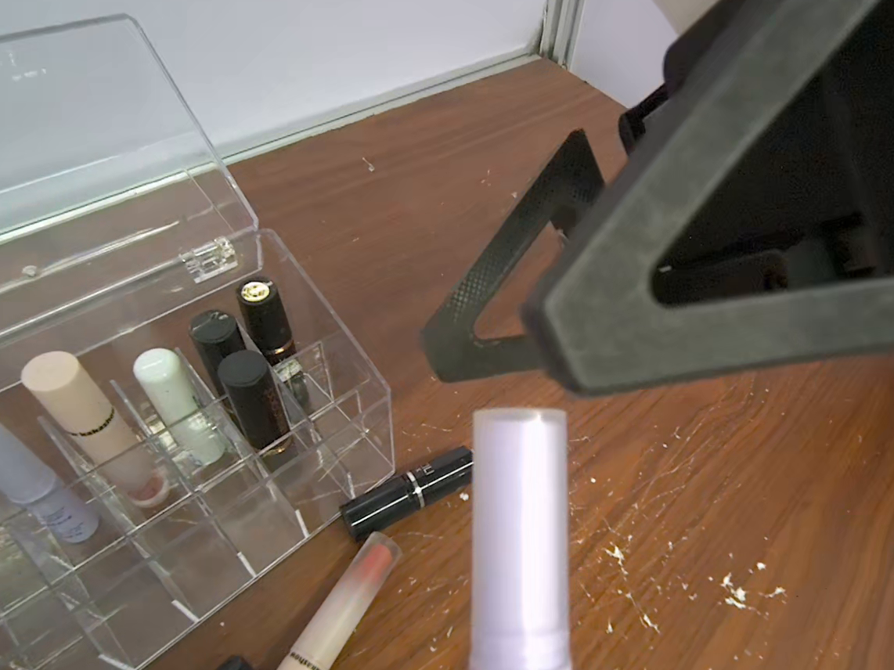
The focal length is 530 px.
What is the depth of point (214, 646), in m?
0.245
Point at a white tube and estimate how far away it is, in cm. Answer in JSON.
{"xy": [520, 509], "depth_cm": 8.3}
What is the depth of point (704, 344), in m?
0.068
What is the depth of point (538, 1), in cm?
59.8
